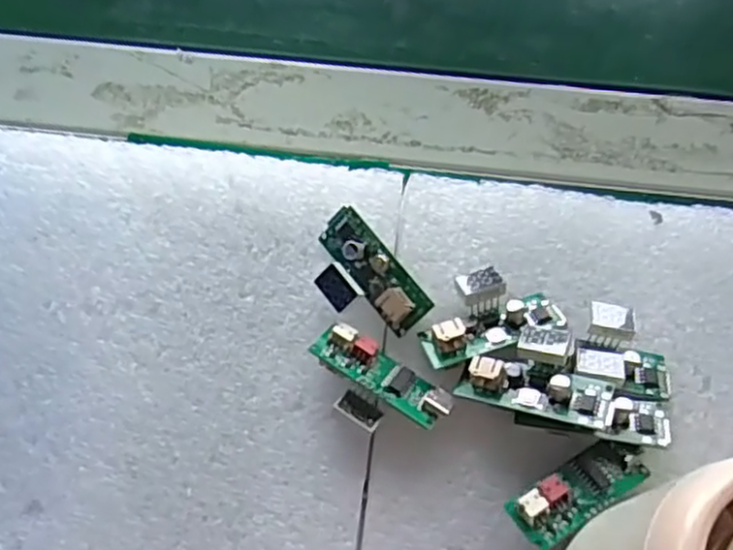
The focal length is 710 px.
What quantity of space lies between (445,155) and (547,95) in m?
0.046

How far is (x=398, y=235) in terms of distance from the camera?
20.7 centimetres

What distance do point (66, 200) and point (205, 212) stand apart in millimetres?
43

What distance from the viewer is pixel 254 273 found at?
0.206 meters

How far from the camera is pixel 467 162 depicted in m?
0.256

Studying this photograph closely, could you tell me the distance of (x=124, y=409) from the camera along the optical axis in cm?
19.3

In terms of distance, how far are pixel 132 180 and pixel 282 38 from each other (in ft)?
0.331

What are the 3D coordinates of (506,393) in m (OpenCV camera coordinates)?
(0.036, 0.031, 0.184)

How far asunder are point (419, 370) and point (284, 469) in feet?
0.147

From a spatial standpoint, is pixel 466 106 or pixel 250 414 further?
pixel 466 106

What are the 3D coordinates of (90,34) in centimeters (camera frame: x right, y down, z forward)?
(-10.9, -9.5, 27.9)

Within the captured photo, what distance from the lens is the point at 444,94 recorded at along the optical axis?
0.264 m

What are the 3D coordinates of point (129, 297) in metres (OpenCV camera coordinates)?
(-0.068, 0.007, 0.204)

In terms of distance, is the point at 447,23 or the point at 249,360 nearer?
the point at 249,360

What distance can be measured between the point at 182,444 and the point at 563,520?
3.95 inches

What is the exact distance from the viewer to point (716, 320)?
20.0cm

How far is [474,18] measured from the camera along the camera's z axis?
280 millimetres

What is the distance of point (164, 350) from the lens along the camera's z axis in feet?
0.653

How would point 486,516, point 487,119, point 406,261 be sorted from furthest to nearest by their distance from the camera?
point 487,119 → point 406,261 → point 486,516

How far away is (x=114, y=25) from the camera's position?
0.922 ft

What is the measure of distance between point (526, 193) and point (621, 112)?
0.076m

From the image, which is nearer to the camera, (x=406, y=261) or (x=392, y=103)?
(x=406, y=261)

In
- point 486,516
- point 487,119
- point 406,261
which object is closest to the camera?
point 486,516
